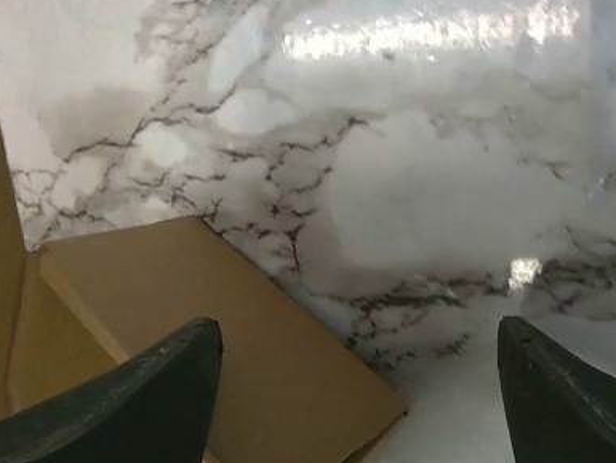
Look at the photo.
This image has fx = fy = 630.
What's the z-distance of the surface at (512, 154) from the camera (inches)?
5.5 in

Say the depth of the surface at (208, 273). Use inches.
7.2 in

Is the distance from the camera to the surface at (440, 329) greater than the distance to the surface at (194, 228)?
no

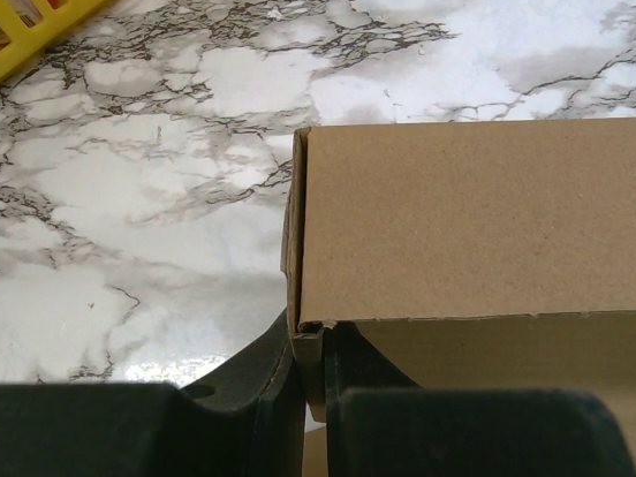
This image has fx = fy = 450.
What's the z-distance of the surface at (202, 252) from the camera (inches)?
7.6 in

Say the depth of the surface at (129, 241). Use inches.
7.8 in

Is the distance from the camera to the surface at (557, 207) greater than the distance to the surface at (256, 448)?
yes

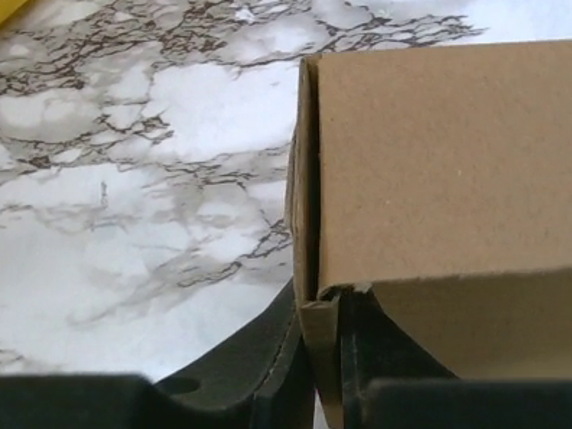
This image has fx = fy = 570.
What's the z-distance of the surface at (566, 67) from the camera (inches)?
3.6 in

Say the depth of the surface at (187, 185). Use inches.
8.0 in

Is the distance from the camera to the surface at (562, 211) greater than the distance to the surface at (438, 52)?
no

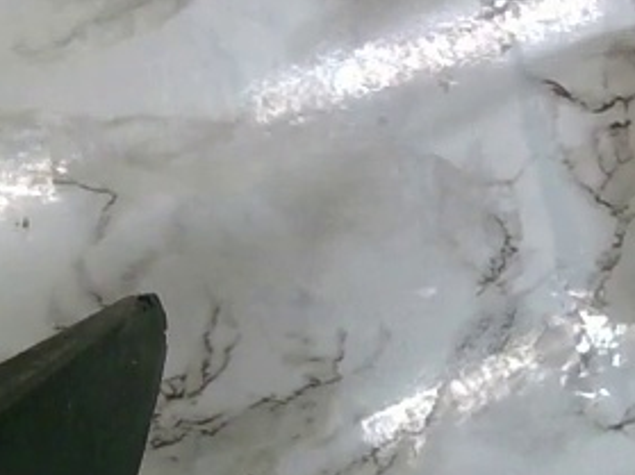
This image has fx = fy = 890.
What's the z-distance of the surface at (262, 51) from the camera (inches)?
8.7 in

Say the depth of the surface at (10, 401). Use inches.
4.1 in

